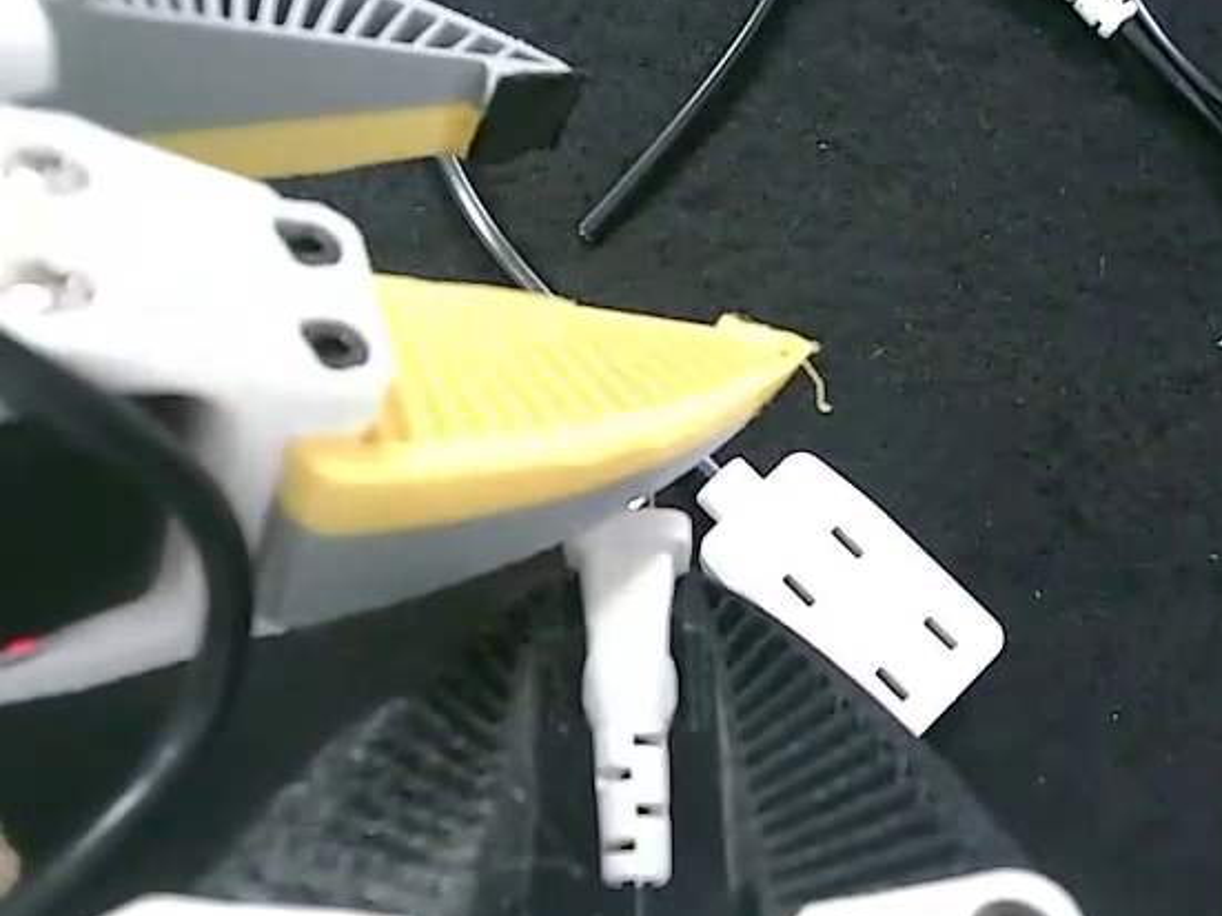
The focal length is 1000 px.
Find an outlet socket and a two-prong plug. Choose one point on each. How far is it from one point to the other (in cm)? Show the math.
Outlet socket: pixel (854, 584), depth ≈ 17.1 cm
Two-prong plug: pixel (626, 708), depth ≈ 11.4 cm
Gap across the image ≈ 3.6 cm
Depth gap = 17.1 - 11.4 = 5.7 cm
Distance = √(gap across the image² + depth gap²) = √(3.6² + 5.7²) = 6.7 cm
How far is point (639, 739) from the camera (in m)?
0.116
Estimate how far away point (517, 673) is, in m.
0.106
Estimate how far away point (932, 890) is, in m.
0.076
